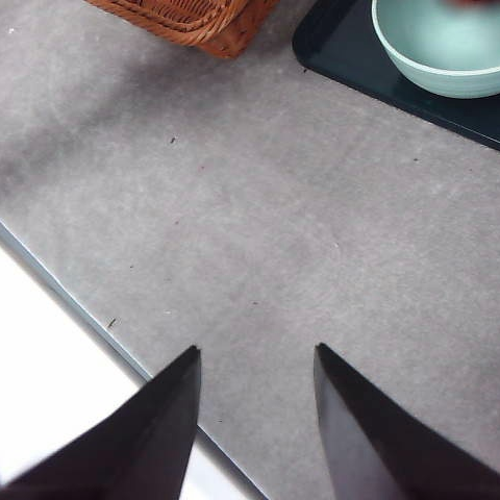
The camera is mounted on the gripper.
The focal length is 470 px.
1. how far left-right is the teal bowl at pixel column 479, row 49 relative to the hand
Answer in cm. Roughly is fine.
15 cm to the right
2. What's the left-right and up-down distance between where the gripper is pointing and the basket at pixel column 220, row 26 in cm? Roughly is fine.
2 cm to the left and 10 cm up
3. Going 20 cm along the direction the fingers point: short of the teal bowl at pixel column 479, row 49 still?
yes
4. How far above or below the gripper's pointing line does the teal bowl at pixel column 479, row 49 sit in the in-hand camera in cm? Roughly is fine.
8 cm up
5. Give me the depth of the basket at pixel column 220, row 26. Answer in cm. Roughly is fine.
about 33 cm
